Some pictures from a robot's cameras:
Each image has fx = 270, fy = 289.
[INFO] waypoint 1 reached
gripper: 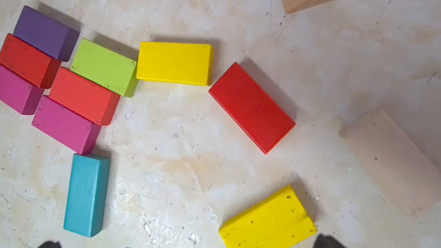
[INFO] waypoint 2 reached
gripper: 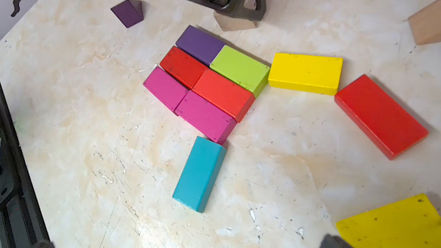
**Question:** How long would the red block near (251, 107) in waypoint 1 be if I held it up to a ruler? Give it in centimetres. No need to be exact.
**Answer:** 6 cm

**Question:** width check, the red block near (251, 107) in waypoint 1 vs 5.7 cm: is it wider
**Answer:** No

